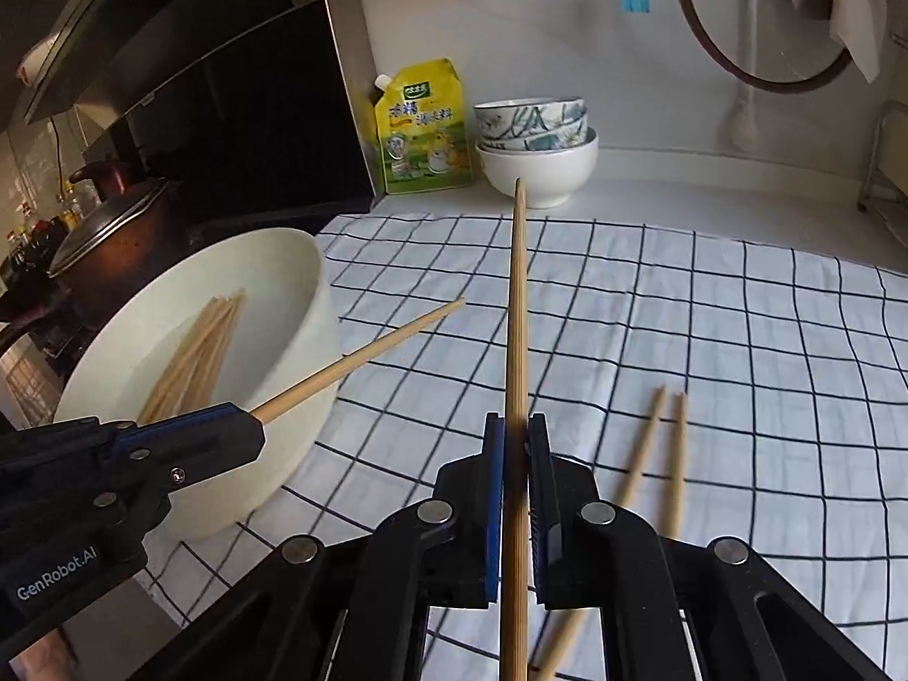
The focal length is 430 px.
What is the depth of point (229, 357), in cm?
29.4
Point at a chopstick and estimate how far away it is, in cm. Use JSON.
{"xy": [516, 505], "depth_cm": 9.8}
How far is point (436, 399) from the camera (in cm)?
27.4
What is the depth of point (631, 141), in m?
0.477
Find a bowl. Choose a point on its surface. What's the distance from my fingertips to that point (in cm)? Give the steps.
Where the fingertips would meet: at (516, 449), depth ≈ 12.9 cm
Bowl: at (554, 175), depth ≈ 40.8 cm
Ahead = object depth − fingertip depth = 40.8 − 12.9 = 27.9 cm
Right of the fingertips ≈ 4.1 cm
Down from the fingertips ≈ -19.3 cm
Straight-line distance = √(ahead² + right² + down²) = √(27.9² + 4.1² + (-19.3)²) = 34.2 cm
